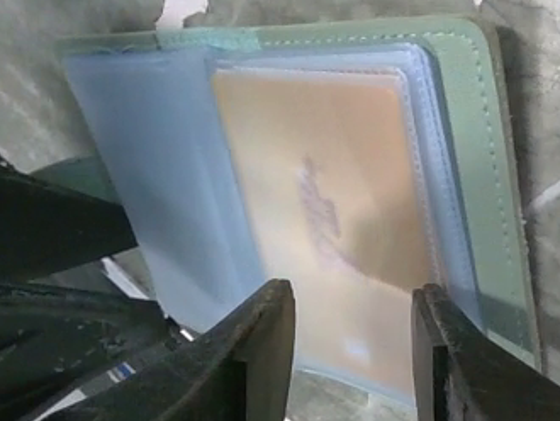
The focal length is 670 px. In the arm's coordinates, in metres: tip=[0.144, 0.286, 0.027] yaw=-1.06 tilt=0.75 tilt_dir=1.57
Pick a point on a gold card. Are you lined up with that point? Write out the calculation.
Gold card: pixel (316, 140)
Going straight down, the gripper lands at: (391, 269)
Error right in the picture: about -0.020 m
Error up in the picture: about 0.028 m
Picture right, in the arm's axes = (cos(yaw), sin(yaw)) = (cos(-1.06), sin(-1.06)) = (0.489, -0.872)
Picture up, in the arm's axes = (-sin(yaw), cos(yaw)) = (0.872, 0.489)
Move = error right * picture right + error up * picture up = -0.020 * (0.489, -0.872) + 0.028 * (0.872, 0.489) = (0.015, 0.031) m
New position = tip + move = (0.144, 0.286) + (0.015, 0.031) = (0.159, 0.317) m
Length of the move = sqrt(0.015^2 + 0.031^2) = 0.034 m
Lined up (within 0.02 m)? 0.034 >= 0.02, so no
